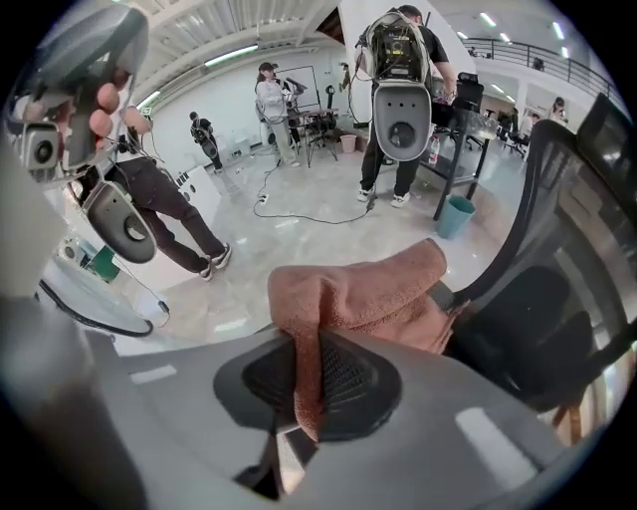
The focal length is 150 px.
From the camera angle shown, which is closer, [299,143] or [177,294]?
[177,294]

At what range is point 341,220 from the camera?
1.330 metres

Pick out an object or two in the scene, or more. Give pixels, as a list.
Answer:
- salmon-pink cloth (362, 291)

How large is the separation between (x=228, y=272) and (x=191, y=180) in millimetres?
1268

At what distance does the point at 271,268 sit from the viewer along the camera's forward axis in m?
1.147

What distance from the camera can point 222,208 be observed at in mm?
1849

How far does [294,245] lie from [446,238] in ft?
4.157

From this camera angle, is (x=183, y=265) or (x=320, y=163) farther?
(x=320, y=163)

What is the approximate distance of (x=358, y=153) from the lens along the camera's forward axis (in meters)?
2.244

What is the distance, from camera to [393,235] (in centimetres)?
112.5

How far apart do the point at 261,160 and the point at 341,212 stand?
8.504 ft

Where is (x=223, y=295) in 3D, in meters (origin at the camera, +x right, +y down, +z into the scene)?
(-0.730, 0.354, 1.070)

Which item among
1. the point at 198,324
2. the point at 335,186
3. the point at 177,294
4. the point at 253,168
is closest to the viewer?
the point at 198,324

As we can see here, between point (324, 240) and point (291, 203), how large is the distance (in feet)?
2.274

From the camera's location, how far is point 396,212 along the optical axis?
4.158ft

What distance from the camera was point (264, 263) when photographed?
1187 millimetres

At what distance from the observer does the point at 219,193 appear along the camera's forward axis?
2.072 m

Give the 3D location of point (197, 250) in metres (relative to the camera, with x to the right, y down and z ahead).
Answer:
(-1.164, -0.007, 1.272)
